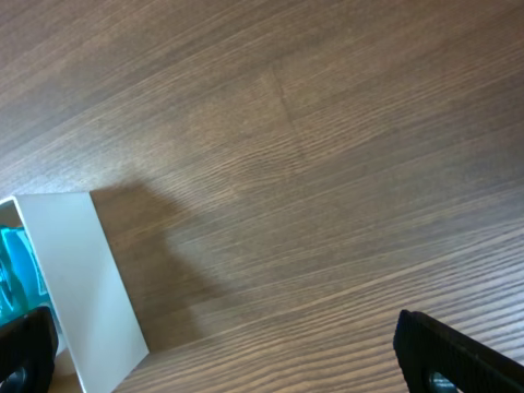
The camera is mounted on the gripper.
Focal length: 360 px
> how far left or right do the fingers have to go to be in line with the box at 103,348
Left: 11.7 cm
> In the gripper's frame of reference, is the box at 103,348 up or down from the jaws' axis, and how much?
Down: 18.1 cm
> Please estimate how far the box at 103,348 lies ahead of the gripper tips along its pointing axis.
15.4 cm
